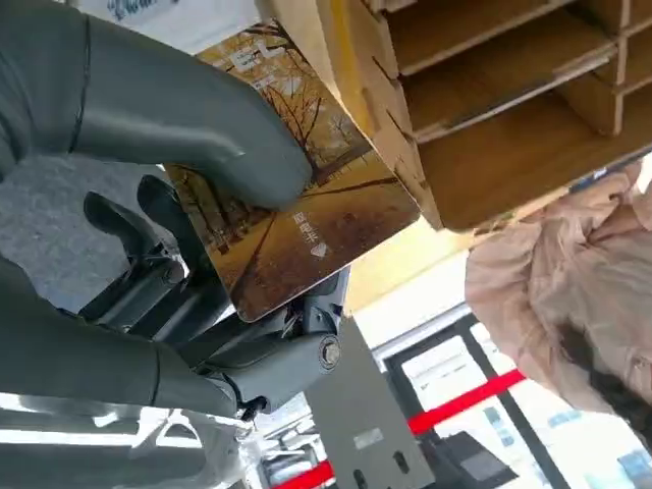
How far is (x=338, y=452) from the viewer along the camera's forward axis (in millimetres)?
999

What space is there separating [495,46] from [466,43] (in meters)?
0.042

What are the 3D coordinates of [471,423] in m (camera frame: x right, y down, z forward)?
(1.066, 1.324, 3.313)

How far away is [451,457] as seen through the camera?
1054 mm

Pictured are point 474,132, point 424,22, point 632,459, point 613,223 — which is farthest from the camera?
point 632,459

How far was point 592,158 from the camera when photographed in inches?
8.97

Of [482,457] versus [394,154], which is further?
[482,457]

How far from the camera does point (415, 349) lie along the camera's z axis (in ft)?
11.351

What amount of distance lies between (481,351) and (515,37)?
10.843 feet

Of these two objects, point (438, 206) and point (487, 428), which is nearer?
point (438, 206)

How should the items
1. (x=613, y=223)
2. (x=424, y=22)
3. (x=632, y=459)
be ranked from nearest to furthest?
(x=424, y=22) < (x=613, y=223) < (x=632, y=459)

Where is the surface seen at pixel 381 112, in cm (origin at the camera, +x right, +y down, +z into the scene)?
(2.6, -6.4, 21.5)

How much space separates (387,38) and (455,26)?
0.035 meters

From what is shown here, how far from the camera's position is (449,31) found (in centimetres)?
18.2

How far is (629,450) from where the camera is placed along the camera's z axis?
2902 millimetres

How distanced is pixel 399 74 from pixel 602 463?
3.566m

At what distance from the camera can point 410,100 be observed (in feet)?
0.663

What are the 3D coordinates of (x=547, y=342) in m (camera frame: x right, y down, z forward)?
(0.449, 0.201, 0.925)

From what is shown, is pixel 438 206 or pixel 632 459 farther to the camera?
pixel 632 459

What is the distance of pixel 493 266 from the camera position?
36.36 inches

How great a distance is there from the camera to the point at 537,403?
3.186m

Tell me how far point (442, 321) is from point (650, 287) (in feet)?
8.375

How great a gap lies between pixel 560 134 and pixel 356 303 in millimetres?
397
